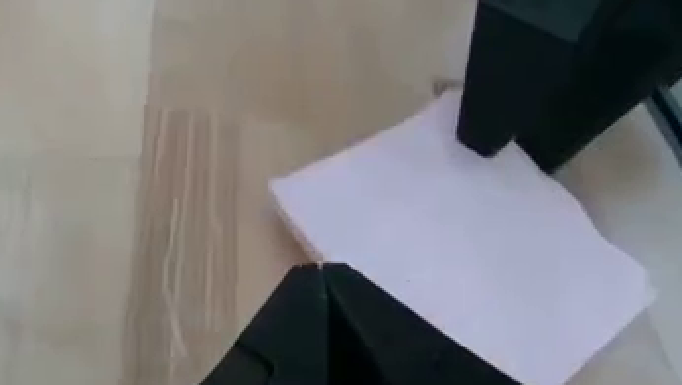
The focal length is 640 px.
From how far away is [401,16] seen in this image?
237mm

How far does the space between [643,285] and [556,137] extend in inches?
1.86

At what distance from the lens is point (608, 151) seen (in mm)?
227

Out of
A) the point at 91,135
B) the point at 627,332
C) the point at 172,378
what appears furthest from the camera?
the point at 627,332

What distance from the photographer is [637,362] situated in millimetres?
175

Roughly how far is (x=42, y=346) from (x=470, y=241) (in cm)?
10.7

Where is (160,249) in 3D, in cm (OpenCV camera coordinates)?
(-4.2, 1.3, 14.6)

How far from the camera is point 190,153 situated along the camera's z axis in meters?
0.17

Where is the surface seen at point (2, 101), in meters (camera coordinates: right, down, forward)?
(-0.088, -0.023, 0.155)

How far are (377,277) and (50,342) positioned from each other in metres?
0.08

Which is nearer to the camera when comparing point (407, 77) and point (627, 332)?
point (627, 332)

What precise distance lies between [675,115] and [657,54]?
2.87 inches

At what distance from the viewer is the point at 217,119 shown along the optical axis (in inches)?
6.95

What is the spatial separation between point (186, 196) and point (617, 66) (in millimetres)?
128

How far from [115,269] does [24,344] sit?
2.5 centimetres

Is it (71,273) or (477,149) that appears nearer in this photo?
(71,273)

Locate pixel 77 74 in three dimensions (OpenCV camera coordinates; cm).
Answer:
(-7.3, -3.3, 16.9)

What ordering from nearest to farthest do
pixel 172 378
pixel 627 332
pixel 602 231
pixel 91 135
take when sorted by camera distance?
pixel 172 378 < pixel 91 135 < pixel 627 332 < pixel 602 231

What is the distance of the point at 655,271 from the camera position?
0.649 feet

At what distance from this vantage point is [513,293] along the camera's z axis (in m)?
0.17

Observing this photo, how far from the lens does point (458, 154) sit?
192 millimetres

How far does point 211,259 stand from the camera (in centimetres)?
15.0

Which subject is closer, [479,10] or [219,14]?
[479,10]
